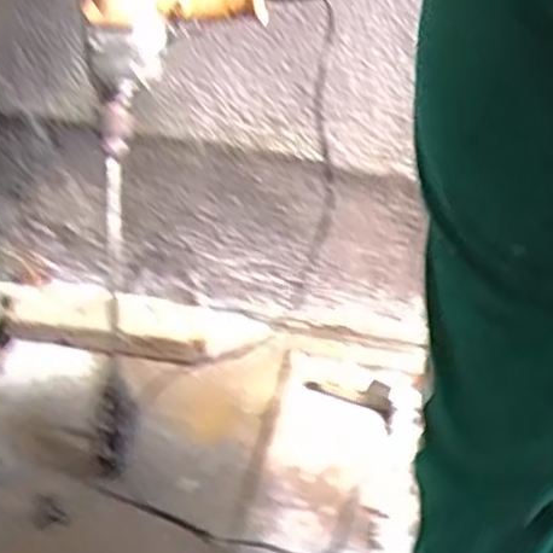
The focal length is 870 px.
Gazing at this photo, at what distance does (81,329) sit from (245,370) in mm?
269

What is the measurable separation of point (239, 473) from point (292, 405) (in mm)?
157

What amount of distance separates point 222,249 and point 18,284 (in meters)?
0.367

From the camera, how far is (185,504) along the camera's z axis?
43.84 inches

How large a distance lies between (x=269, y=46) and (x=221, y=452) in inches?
22.32

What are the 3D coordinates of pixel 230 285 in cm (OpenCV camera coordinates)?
(-7.5, 1.5, 140.9)

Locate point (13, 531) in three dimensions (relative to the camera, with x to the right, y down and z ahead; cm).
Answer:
(-32.5, 31.6, 107.1)

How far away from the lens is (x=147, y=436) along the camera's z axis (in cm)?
116.6

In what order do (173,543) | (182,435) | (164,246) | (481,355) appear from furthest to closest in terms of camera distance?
(164,246) → (182,435) → (173,543) → (481,355)

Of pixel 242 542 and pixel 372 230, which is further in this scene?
pixel 372 230

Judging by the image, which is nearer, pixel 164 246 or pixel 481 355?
pixel 481 355

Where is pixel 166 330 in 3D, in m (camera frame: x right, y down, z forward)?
(-0.182, 0.089, 1.433)

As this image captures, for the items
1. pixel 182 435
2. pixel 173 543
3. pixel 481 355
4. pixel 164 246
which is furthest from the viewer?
pixel 164 246

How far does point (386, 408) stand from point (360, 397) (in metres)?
0.044

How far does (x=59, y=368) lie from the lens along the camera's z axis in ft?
4.292

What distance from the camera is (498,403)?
36.7 cm

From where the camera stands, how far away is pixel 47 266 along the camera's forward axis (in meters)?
1.449

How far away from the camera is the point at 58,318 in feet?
4.555

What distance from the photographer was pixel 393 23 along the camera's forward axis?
111.7cm

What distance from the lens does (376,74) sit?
45.50 inches

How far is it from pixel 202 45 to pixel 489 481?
3.096 feet

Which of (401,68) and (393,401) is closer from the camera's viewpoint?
(401,68)

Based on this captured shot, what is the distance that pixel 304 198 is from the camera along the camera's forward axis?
130.7 centimetres
